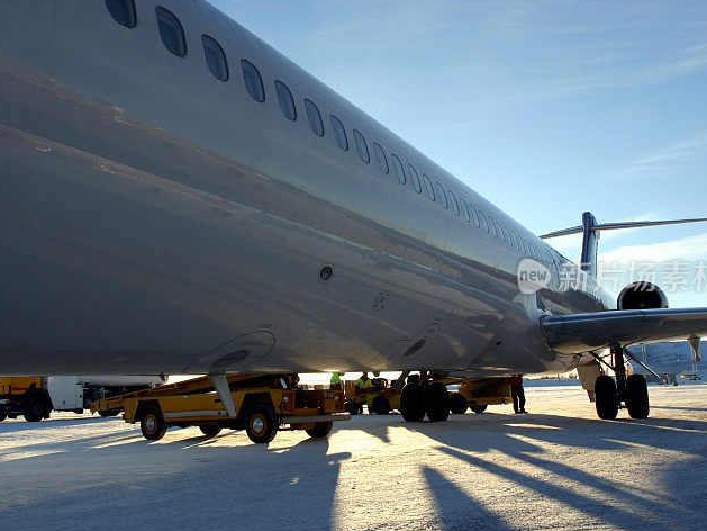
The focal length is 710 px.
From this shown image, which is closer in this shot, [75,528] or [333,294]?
[75,528]

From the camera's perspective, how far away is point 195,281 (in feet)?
14.0

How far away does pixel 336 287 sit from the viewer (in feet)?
19.1

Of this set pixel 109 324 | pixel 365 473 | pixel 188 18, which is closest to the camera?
pixel 109 324

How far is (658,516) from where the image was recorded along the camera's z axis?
4.54 meters

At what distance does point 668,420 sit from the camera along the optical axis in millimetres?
13972

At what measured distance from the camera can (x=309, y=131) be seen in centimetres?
570

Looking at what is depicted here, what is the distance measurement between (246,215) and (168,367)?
123 cm

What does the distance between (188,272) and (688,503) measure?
375 cm

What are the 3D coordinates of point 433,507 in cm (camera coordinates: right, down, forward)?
(57, 174, 508)

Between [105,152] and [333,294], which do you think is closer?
[105,152]

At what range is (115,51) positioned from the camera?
3.73 meters

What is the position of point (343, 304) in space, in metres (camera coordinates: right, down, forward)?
(-0.09, 0.33, 6.05)

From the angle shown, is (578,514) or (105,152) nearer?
(105,152)

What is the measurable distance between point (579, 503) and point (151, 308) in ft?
10.8

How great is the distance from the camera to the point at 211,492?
20.5 ft

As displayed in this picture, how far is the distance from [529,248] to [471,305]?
16.2ft

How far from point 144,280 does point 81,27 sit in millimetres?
1359

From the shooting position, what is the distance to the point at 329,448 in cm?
1054

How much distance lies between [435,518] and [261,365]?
1936 millimetres

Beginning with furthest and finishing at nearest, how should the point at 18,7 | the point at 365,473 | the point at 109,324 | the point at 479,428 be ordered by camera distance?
the point at 479,428 → the point at 365,473 → the point at 109,324 → the point at 18,7

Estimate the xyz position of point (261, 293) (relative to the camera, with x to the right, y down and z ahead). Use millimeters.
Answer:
(-642, 192, 4881)

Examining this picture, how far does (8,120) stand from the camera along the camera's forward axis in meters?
3.04
